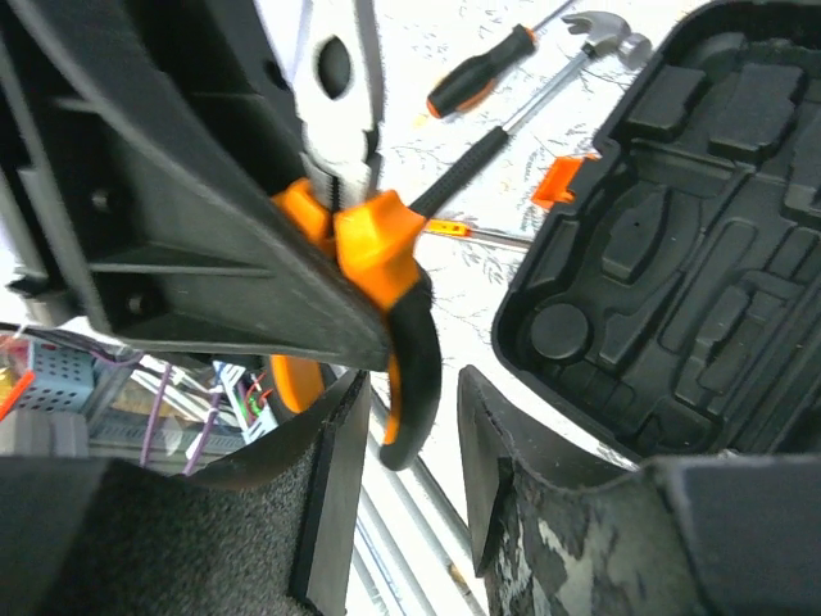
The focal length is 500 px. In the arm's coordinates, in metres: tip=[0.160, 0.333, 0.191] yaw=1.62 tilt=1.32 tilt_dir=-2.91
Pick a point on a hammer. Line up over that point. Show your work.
Hammer: at (608, 32)
Spot straight below the gripper: (412, 376)
Error right in the picture ≈ 0.049 m
Error up in the picture ≈ 0.271 m
Picture right, in the arm's axes = (cos(yaw), sin(yaw)) = (cos(1.62), sin(1.62)) = (-0.049, 0.999)
Picture up, in the arm's axes = (-sin(yaw), cos(yaw)) = (-0.999, -0.049)
Move = error right * picture right + error up * picture up = 0.049 * (-0.049, 0.999) + 0.271 * (-0.999, -0.049) = (-0.273, 0.036) m
Goal = tip + move = (0.160, 0.333) + (-0.273, 0.036) = (-0.113, 0.369) m
Distance to move = sqrt((-0.273)^2 + 0.036^2) = 0.275 m
Lined up to begin with (within 0.02 m)? 0.275 >= 0.02, so no
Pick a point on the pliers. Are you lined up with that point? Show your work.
Pliers: at (363, 227)
Spot straight below the gripper: (412, 376)
Error right in the picture ≈ 0.019 m (measured parallel to the ground, though from here the point appears left of the landing spot)
Error up in the picture ≈ 0.023 m
Picture right, in the arm's axes = (cos(yaw), sin(yaw)) = (cos(1.62), sin(1.62)) = (-0.049, 0.999)
Picture up, in the arm's axes = (-sin(yaw), cos(yaw)) = (-0.999, -0.049)
Move = error right * picture right + error up * picture up = 0.019 * (-0.049, 0.999) + 0.023 * (-0.999, -0.049) = (-0.024, 0.018) m
Goal = tip + move = (0.160, 0.333) + (-0.024, 0.018) = (0.136, 0.351) m
Distance to move = sqrt((-0.024)^2 + 0.018^2) = 0.030 m
Lined up (within 0.02 m)? 0.030 >= 0.02, so no
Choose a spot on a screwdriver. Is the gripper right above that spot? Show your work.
Screwdriver: at (471, 80)
Spot straight below the gripper: (412, 376)
Error right in the picture ≈ -0.054 m (measured parallel to the ground, though from here the point appears right of the landing spot)
Error up in the picture ≈ 0.285 m
Picture right, in the arm's axes = (cos(yaw), sin(yaw)) = (cos(1.62), sin(1.62)) = (-0.049, 0.999)
Picture up, in the arm's axes = (-sin(yaw), cos(yaw)) = (-0.999, -0.049)
Move = error right * picture right + error up * picture up = -0.054 * (-0.049, 0.999) + 0.285 * (-0.999, -0.049) = (-0.282, -0.068) m
Goal = tip + move = (0.160, 0.333) + (-0.282, -0.068) = (-0.122, 0.265) m
Distance to move = sqrt((-0.282)^2 + (-0.068)^2) = 0.290 m
Lined up (within 0.02 m)? 0.290 >= 0.02, so no
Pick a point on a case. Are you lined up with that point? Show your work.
Case: at (660, 313)
Spot straight below the gripper: (412, 376)
Error right in the picture ≈ 0.043 m
Error up in the picture ≈ 0.065 m
Picture right, in the arm's axes = (cos(yaw), sin(yaw)) = (cos(1.62), sin(1.62)) = (-0.049, 0.999)
Picture up, in the arm's axes = (-sin(yaw), cos(yaw)) = (-0.999, -0.049)
Move = error right * picture right + error up * picture up = 0.043 * (-0.049, 0.999) + 0.065 * (-0.999, -0.049) = (-0.067, 0.040) m
Goal = tip + move = (0.160, 0.333) + (-0.067, 0.040) = (0.093, 0.373) m
Distance to move = sqrt((-0.067)^2 + 0.040^2) = 0.078 m
Lined up (within 0.02 m)? 0.078 >= 0.02, so no
